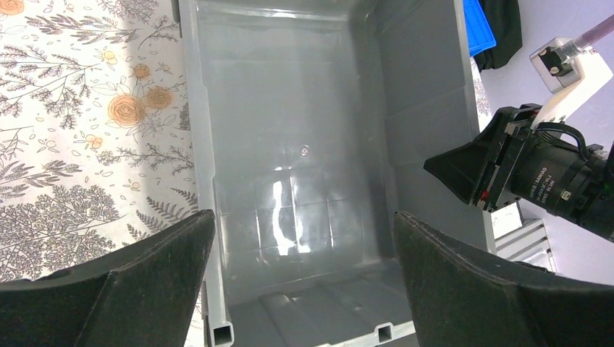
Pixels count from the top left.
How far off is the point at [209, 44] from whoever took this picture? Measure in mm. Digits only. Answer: 410
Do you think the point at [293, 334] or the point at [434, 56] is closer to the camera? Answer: point at [293, 334]
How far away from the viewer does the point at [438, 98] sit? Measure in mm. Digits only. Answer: 364
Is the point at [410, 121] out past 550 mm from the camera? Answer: no
